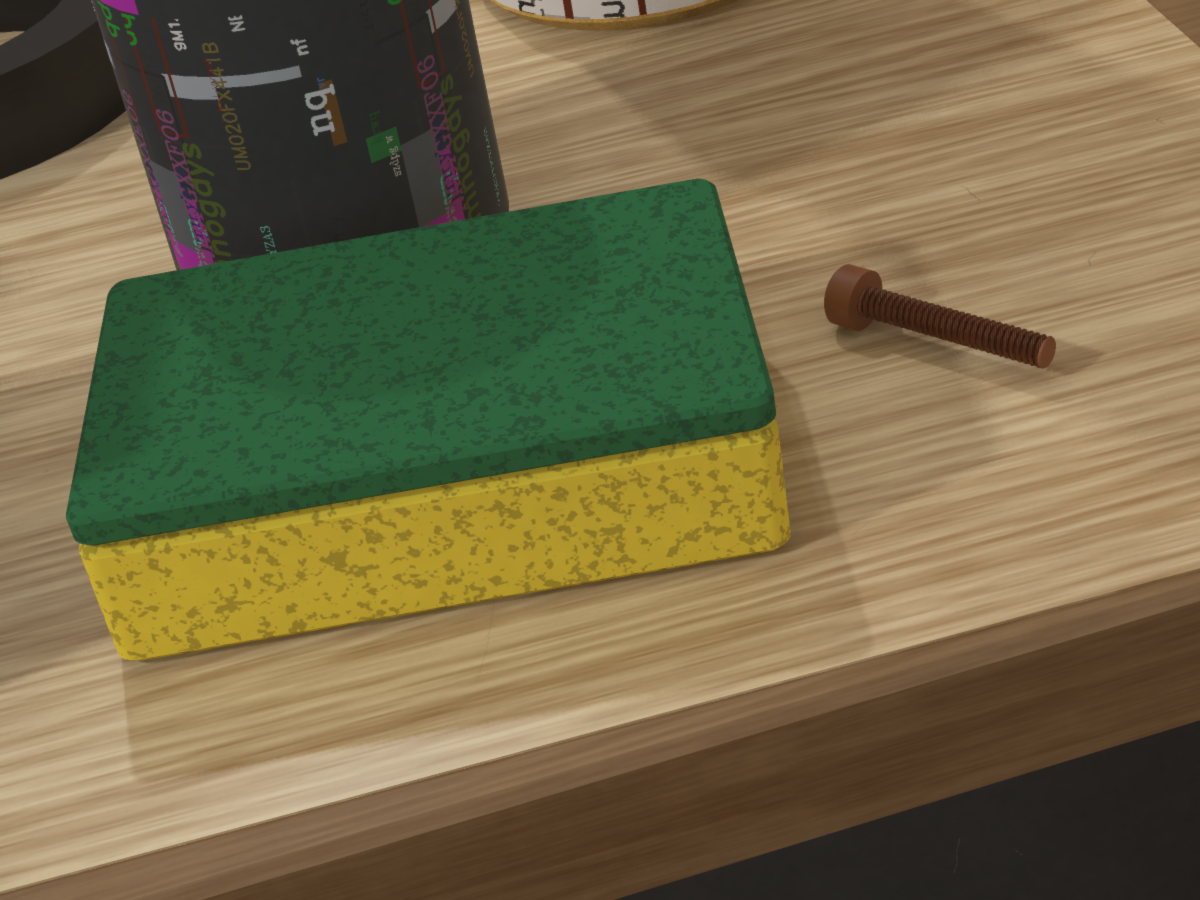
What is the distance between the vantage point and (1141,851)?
119.6 centimetres

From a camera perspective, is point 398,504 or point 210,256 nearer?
point 398,504

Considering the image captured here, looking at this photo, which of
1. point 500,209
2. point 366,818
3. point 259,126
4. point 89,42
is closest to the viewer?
point 366,818

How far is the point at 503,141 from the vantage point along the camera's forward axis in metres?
0.47

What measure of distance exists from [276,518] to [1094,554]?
0.419 ft

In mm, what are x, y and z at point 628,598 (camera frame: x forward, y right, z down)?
(335, 5, 24)

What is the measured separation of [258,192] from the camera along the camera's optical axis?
38.6 cm

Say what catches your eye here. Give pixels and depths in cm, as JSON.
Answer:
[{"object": "bolt", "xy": [869, 303], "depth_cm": 38.0}]

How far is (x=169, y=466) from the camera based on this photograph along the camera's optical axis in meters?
0.33

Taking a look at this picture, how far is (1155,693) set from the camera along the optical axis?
32.7cm

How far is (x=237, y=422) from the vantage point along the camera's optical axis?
13.20 inches

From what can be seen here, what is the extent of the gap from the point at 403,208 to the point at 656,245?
5.9cm

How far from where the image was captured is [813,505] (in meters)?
0.35

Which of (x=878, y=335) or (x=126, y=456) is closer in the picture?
(x=126, y=456)

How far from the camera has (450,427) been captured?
1.067 feet

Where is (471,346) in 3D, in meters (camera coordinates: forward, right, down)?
(0.343, -0.021, -0.017)

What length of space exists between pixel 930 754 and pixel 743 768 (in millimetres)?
31

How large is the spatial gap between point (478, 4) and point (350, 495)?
0.24 m
